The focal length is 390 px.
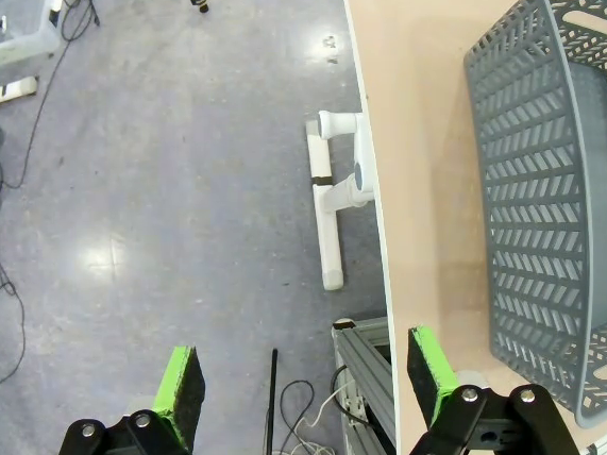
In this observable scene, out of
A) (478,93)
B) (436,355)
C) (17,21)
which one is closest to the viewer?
(436,355)

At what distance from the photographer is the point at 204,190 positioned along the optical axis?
1.135m

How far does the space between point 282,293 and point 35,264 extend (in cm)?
86.1

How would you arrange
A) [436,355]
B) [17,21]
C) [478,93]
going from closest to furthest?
[436,355]
[478,93]
[17,21]

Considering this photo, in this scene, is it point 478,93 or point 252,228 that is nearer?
point 478,93

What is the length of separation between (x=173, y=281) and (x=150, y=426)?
3.659 ft

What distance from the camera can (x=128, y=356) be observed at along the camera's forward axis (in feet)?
3.698

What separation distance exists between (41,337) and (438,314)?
1.345 metres

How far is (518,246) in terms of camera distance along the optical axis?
0.808 feet

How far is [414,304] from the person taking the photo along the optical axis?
0.957 ft

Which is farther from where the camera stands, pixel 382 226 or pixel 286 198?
pixel 286 198

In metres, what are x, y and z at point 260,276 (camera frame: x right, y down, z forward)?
(-0.130, 0.150, 1.158)

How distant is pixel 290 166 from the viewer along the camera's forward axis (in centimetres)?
115.8

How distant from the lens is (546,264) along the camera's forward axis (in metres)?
0.212

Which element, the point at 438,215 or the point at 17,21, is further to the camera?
the point at 17,21

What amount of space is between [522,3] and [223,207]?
3.379 ft

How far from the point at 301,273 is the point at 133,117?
2.390 ft

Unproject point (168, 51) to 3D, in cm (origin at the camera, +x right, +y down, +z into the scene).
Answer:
(-44.2, -57.3, 111.1)

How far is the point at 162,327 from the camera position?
1.136 meters

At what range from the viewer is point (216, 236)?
44.97 inches

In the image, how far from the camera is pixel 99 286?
1.115 m

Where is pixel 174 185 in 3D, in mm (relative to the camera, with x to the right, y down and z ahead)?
(-393, -128, 1127)

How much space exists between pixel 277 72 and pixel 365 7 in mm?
925
